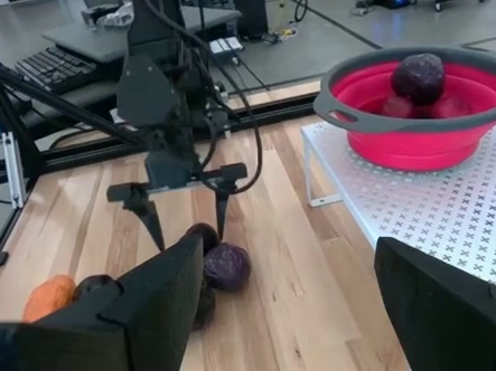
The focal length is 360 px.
Does the plum at pixel 418,75 measure less than 4.2 cm from side to side?
A) No B) Yes

A

what is distance between the plum at pixel 418,75 and the keyboard at pixel 52,68
A) 50 cm B) 218 cm C) 105 cm D) 454 cm

C

Camera distance of the keyboard at pixel 52,68?
A) 174 cm B) 107 cm C) 65 cm

B

